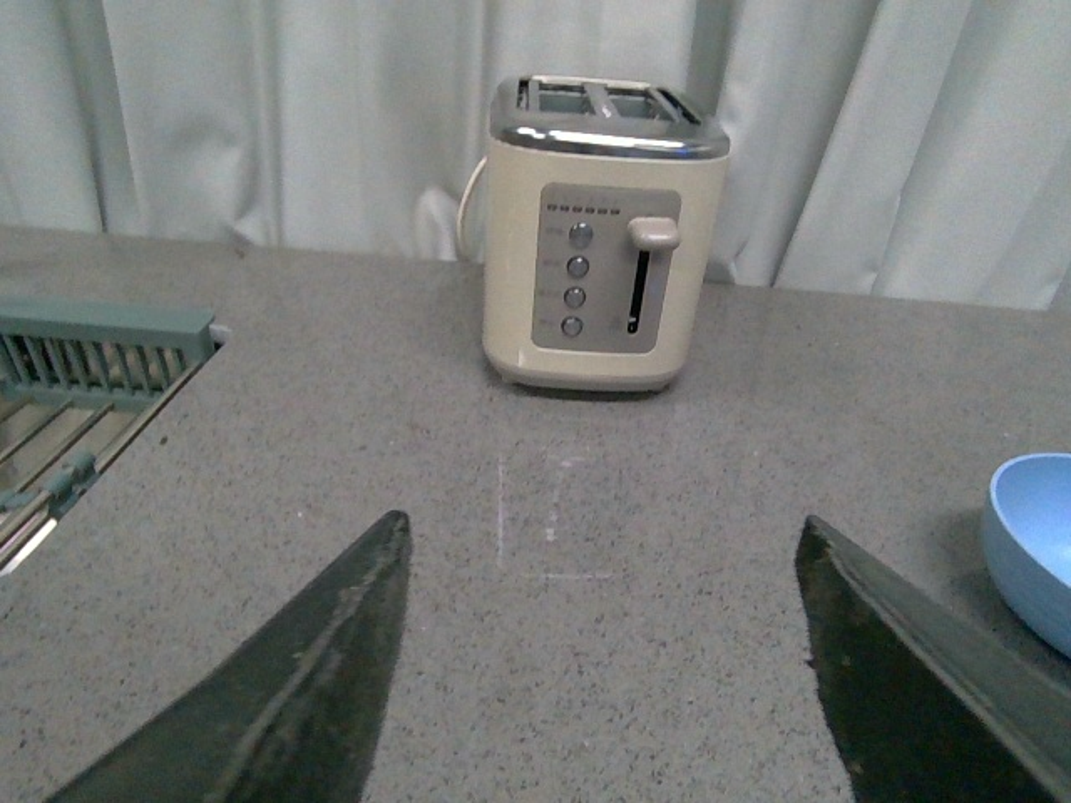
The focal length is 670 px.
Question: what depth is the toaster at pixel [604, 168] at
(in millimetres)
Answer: 392 mm.

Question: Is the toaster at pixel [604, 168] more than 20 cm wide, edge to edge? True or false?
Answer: False.

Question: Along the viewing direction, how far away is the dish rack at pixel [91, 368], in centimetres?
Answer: 60 cm.

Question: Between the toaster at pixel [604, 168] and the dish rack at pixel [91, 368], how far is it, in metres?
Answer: 0.50 m.

